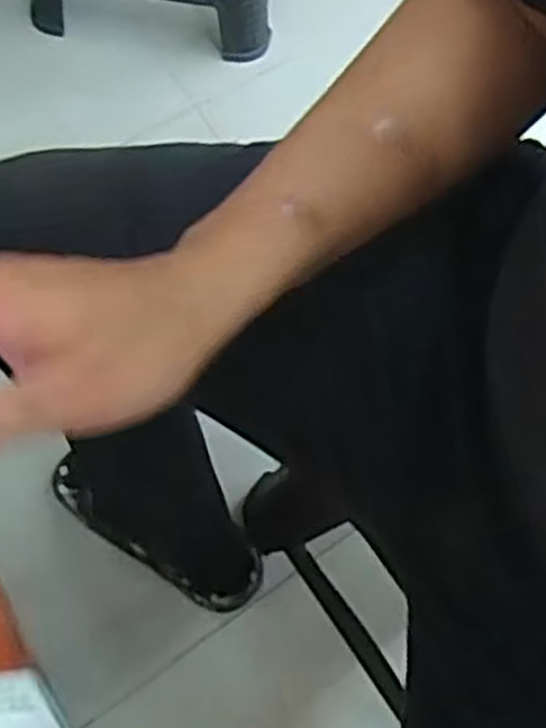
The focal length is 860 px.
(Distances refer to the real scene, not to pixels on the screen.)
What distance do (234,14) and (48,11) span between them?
0.252 m

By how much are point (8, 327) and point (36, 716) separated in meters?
0.213

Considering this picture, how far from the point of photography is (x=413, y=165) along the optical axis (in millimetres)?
380

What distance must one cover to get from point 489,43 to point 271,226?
13.5 centimetres

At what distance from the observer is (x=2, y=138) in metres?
1.228

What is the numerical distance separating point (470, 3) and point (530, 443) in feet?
0.637

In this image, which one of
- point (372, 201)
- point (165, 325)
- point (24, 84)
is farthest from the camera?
point (24, 84)

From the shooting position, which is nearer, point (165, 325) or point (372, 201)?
point (165, 325)

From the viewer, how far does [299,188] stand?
355 millimetres

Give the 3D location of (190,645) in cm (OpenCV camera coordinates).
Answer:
(-8.9, 29.7, 103.2)

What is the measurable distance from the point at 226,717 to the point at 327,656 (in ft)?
0.408

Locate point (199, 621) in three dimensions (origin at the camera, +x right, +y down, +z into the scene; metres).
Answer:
(-0.080, 0.275, 1.040)

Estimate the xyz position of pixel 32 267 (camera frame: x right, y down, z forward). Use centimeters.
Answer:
(-9.0, -3.7, 32.3)

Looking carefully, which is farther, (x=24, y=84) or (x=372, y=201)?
(x=24, y=84)

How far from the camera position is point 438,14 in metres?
0.378

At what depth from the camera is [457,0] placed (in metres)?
0.374

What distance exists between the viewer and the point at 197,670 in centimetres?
102.4

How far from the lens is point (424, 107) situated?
1.218 ft

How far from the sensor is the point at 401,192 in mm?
383

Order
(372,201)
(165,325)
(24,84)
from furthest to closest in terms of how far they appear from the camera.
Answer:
(24,84), (372,201), (165,325)

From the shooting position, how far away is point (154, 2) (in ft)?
3.611

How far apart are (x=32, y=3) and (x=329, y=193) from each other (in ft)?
2.933
